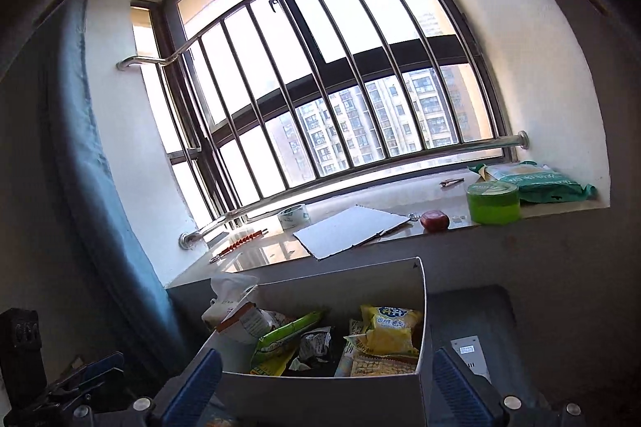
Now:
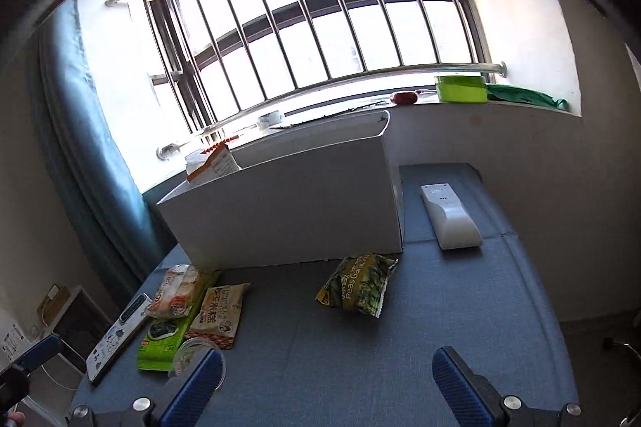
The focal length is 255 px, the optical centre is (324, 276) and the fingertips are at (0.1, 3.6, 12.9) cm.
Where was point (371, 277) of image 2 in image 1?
out of view
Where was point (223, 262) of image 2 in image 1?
[261, 419]
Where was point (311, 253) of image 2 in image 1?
out of view
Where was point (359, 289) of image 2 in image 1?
out of view
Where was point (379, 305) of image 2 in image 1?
out of view
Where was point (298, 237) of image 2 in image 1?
[333, 423]
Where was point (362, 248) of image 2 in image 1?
out of view
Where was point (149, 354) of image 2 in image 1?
out of view
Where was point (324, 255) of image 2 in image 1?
out of view
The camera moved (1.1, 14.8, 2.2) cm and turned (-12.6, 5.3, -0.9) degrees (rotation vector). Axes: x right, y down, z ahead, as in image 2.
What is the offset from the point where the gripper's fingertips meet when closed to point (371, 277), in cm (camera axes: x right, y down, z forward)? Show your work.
Same point in image 1: out of view, so can't triangulate
Estimated depth ≈ 19.5 cm
Right of the camera = (x − centre x) × depth ÷ focal length = (371 − 324) × 19.5 ÷ 255 = 3.6 cm
Down from the camera = (y − centre y) × depth ÷ focal length = (277 − 276) × 19.5 ÷ 255 = 0.1 cm
From the fingertips = (right, down, depth) − fingertips = (3.6, 0.1, 19.5) − (0.1, 3.6, 12.9) = (3.5, -3.5, 6.6) cm
Would closing now pinch that exact spot? no
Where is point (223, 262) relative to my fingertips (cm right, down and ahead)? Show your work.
Same point in image 1: (261, 419)
Lens distortion: too large to triangulate
Estimated depth ≈ 31.3 cm
Right of the camera ≈ -13.2 cm
Down from the camera ≈ -1.9 cm
From the fingertips = (right, down, depth) − fingertips = (-13.2, -1.9, 31.3) − (0.1, 3.6, 12.9) = (-13.3, -5.5, 18.4) cm
Would closing now pinch that exact spot? no
